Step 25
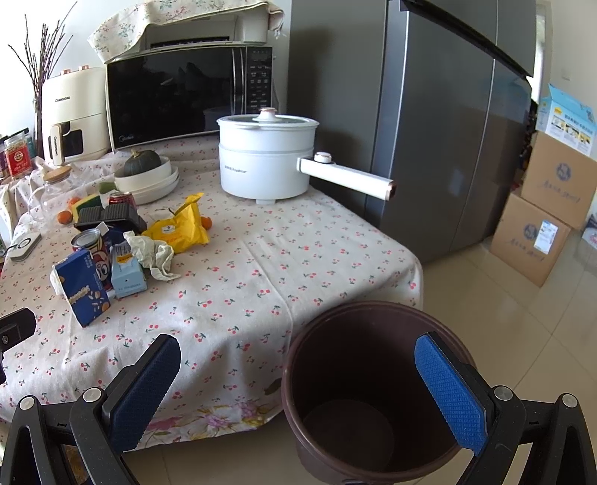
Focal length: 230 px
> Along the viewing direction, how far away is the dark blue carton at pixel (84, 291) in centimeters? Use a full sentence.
From where the picture was taken, the dark blue carton at pixel (84, 291) is about 27.2 centimeters away.
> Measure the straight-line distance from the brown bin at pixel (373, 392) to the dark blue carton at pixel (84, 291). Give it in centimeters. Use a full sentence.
The direct distance between the brown bin at pixel (373, 392) and the dark blue carton at pixel (84, 291) works out to 54.5 centimeters.
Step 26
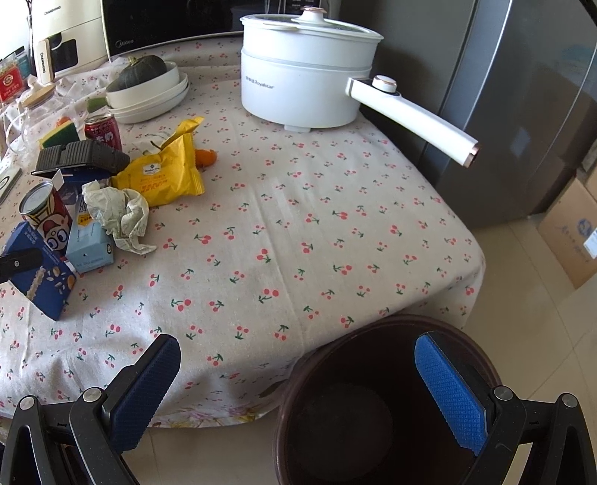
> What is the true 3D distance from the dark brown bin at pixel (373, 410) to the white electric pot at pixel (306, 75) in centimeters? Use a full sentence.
The vector from the dark brown bin at pixel (373, 410) to the white electric pot at pixel (306, 75) has a length of 58.8 centimeters.
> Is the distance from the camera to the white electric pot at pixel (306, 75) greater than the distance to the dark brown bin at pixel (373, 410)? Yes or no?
No
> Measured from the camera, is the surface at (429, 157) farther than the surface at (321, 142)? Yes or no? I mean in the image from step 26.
Yes
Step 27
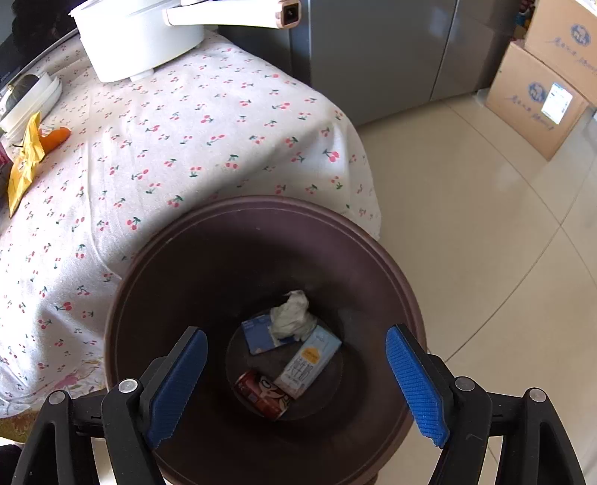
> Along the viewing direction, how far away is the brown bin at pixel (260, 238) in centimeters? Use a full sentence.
From the viewpoint of this photo, the brown bin at pixel (260, 238) is 27.3 centimeters away.
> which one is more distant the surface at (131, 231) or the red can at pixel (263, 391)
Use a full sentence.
Given the surface at (131, 231) and the red can at pixel (263, 391), the farther one from the lens is the red can at pixel (263, 391).
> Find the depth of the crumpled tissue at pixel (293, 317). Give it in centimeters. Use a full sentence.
The camera depth at the crumpled tissue at pixel (293, 317) is 41.1 centimeters.
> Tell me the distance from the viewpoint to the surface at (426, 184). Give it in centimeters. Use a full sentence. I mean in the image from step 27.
The distance from the camera to the surface at (426, 184) is 58.1 centimeters.
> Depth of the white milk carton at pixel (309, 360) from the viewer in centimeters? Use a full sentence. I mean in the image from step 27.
The camera depth at the white milk carton at pixel (309, 360) is 40.6 centimeters.
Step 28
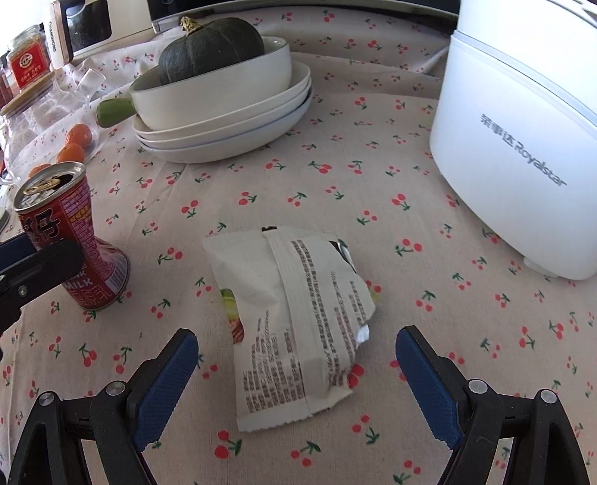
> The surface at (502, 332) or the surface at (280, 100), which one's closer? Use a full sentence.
Of the surface at (502, 332) and the surface at (280, 100), the one nearer the lens is the surface at (502, 332).
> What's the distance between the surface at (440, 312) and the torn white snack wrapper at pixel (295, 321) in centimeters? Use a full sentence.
A string stretched from the surface at (440, 312) to the torn white snack wrapper at pixel (295, 321) would measure 8.4 centimeters.
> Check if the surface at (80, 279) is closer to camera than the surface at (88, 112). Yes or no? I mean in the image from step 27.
Yes
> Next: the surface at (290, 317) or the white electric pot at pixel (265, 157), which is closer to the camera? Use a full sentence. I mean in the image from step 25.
Measured from the camera, the closer of the surface at (290, 317) and the white electric pot at pixel (265, 157) is the surface at (290, 317).
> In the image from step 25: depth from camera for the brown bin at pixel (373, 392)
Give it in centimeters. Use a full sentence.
The depth of the brown bin at pixel (373, 392) is 49.8 centimeters.
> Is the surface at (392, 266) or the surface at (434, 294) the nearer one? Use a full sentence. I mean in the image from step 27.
Between the surface at (392, 266) and the surface at (434, 294), the lens is nearest to the surface at (392, 266).
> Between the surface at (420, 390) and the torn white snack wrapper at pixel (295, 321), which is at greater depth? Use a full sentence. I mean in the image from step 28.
Seen from the camera, of the surface at (420, 390) and the torn white snack wrapper at pixel (295, 321) the further one is the torn white snack wrapper at pixel (295, 321).
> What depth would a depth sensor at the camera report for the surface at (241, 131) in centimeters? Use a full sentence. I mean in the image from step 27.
Relative to the camera, the surface at (241, 131) sits at a depth of 23.4 centimeters.
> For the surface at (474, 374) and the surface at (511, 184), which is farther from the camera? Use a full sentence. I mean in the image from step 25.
Of the surface at (474, 374) and the surface at (511, 184), the one farther from the camera is the surface at (511, 184).
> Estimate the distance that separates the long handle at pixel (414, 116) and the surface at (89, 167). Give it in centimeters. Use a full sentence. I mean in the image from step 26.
The actual distance between the long handle at pixel (414, 116) and the surface at (89, 167) is close to 40.6 centimeters.
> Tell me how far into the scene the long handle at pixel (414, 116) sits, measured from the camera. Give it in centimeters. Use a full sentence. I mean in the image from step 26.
The camera depth at the long handle at pixel (414, 116) is 31.2 centimeters.
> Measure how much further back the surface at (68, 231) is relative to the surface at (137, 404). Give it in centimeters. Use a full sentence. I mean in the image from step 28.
With the surface at (137, 404) set to zero depth, the surface at (68, 231) sits at 4.1 centimeters.
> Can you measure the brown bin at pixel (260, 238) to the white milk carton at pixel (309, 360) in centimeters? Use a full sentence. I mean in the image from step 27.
Measured point to point, the brown bin at pixel (260, 238) and the white milk carton at pixel (309, 360) are 23.4 centimeters apart.
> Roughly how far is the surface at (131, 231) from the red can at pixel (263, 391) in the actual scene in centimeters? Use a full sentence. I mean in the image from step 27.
Between the surface at (131, 231) and the red can at pixel (263, 391), the distance is 30.6 centimeters.
